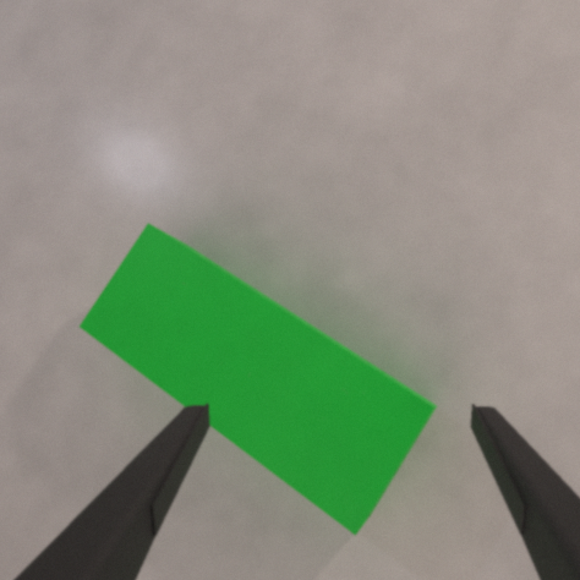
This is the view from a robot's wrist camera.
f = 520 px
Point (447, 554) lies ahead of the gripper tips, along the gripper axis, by 8 centimetres.
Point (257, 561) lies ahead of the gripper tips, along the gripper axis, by 9 centimetres.
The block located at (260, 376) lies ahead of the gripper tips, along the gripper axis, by 9 centimetres.
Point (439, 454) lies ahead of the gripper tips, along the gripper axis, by 10 centimetres.
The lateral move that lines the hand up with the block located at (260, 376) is 4 centimetres left.
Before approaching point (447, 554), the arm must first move 4 centimetres right and 11 centimetres down.
